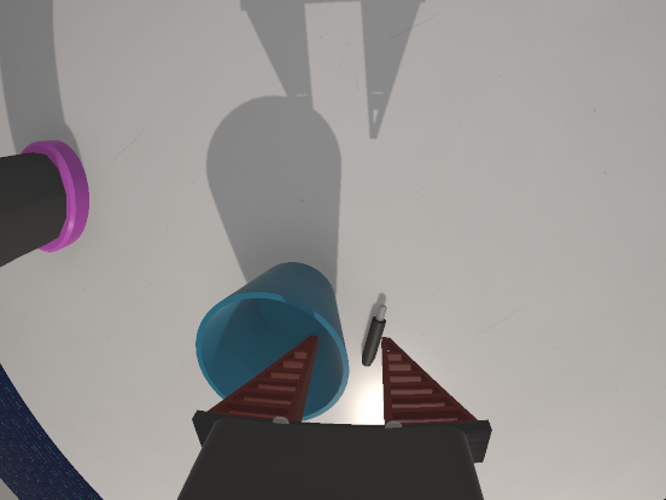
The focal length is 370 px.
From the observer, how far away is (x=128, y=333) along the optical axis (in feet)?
0.921

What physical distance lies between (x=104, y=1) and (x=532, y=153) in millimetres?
336

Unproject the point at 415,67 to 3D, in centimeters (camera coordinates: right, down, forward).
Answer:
(4.9, -11.3, 20.3)

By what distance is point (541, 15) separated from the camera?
182 millimetres

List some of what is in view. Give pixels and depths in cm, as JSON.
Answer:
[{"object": "cup", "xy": [275, 332], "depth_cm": 25.6}, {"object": "plug", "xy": [374, 337], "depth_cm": 24.8}]

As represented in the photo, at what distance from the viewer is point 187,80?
21.7 centimetres

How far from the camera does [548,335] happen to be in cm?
24.9

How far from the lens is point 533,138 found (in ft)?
0.682

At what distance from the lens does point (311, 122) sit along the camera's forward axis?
0.720ft

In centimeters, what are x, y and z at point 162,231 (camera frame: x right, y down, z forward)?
(-12.5, -1.3, 25.0)

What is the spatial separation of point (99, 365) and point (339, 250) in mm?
263

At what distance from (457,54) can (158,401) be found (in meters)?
0.371

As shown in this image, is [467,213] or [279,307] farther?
[279,307]

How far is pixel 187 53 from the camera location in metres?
0.211

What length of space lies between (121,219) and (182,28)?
144mm

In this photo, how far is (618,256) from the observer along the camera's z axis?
0.737ft

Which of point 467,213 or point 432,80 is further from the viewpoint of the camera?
point 467,213
